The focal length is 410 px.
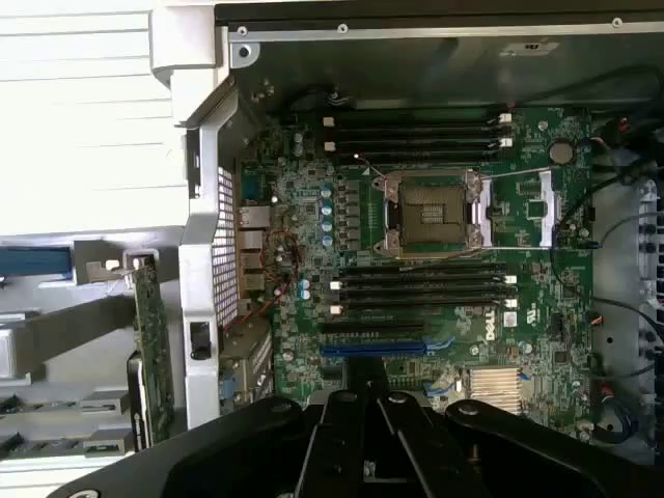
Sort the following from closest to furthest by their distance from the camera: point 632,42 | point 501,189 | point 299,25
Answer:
point 299,25, point 632,42, point 501,189

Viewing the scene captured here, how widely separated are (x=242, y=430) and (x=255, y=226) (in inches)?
9.88

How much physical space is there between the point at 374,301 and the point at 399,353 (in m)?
0.050

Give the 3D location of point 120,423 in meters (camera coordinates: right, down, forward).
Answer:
(-0.191, 0.154, 0.367)

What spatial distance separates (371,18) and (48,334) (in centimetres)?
27.6

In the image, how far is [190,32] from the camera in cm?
20.2

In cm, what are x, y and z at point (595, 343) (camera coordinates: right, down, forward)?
(24.9, 8.5, 38.1)

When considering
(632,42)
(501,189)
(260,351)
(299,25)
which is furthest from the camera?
(501,189)

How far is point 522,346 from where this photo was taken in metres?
0.366

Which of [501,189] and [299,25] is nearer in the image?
[299,25]

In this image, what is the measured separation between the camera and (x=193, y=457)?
82 mm

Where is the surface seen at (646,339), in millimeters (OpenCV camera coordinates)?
(295, 81, 378)

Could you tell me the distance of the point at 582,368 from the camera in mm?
367

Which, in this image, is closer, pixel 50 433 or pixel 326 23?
pixel 326 23

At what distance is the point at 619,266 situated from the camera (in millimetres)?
378

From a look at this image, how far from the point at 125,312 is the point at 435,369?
285mm

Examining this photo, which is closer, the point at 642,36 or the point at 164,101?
the point at 642,36

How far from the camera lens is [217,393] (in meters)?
0.208

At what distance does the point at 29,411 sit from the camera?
364 millimetres

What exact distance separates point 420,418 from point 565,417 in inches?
13.70

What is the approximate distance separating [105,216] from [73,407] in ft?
0.571

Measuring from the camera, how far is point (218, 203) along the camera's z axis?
0.725 feet

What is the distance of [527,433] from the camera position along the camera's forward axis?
0.094m
